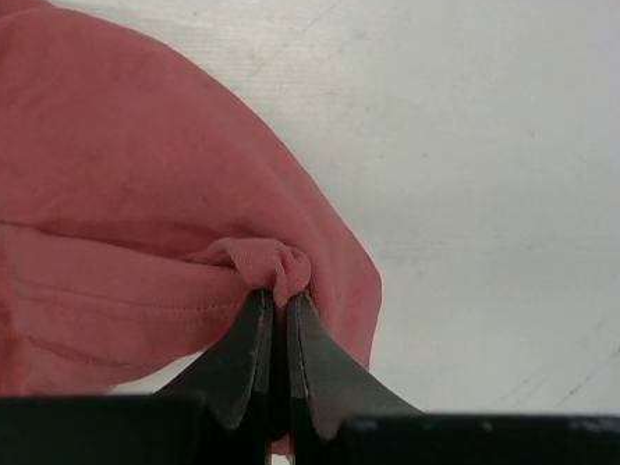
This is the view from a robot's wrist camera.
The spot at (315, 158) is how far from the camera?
11.7 inches
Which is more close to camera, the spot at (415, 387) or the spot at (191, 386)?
the spot at (191, 386)
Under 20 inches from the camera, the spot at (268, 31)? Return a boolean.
true
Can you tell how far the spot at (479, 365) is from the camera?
14.0 inches
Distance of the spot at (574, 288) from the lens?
14.6 inches
